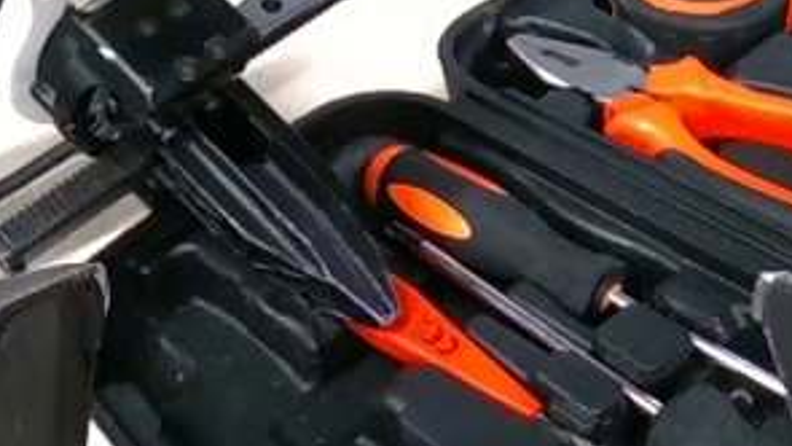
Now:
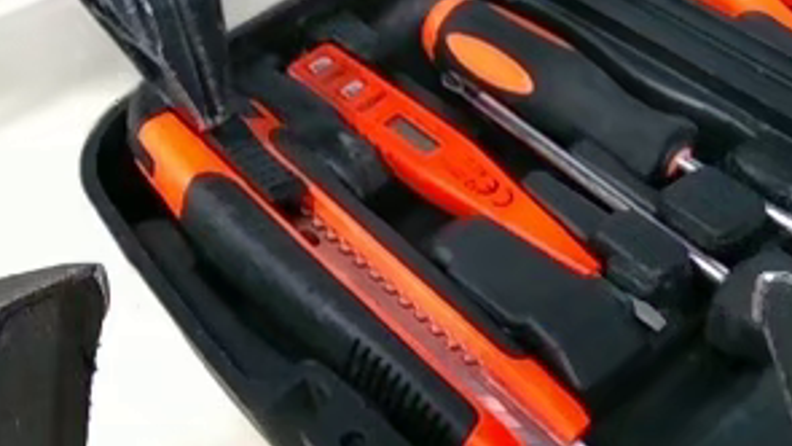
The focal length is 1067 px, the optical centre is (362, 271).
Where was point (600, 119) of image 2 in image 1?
[535, 260]
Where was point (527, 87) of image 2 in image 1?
[465, 232]
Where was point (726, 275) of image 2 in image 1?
[660, 409]
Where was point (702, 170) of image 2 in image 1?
[632, 306]
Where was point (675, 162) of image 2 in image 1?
[607, 298]
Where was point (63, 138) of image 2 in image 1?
hidden
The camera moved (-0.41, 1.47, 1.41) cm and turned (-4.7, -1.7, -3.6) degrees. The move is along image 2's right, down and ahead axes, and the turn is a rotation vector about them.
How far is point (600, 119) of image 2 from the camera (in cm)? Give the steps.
Same point in image 1: (535, 260)
Lens distortion: small
With the camera's turn undone = (535, 260) rotated by (4.7, 1.7, 3.6) degrees = (571, 184)
Parallax in y = 184 − 119 = 65 px
Pixels from centre = 184 − 271 = -87 px
Depth = (focal length × move down − pixels from centre × move ahead) ÷ parallax = (1067 × 1.47 − (-87) × 1.41) ÷ 65 = (1568.49 − (-122.67)) ÷ 65 = 1691.16 ÷ 65 = 26.0 cm
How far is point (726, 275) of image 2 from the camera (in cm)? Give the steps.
Same point in image 1: (660, 409)
Lens distortion: small
With the camera's turn undone = (660, 409) rotated by (4.7, 1.7, 3.6) degrees = (685, 341)
Parallax in y = 341 − 275 = 66 px
Pixels from centre = 341 − 271 = 70 px
Depth = (focal length × move down − pixels from centre × move ahead) ÷ parallax = (1067 × 1.47 − 70 × 1.41) ÷ 66 = (1568.49 − 98.7) ÷ 66 = 1469.79 ÷ 66 = 22.3 cm
